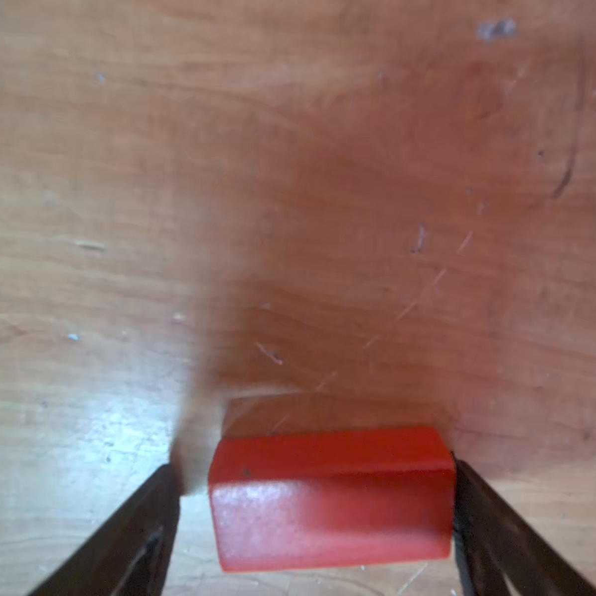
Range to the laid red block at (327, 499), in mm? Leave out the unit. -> 86
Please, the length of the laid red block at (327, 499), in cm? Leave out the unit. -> 6.2
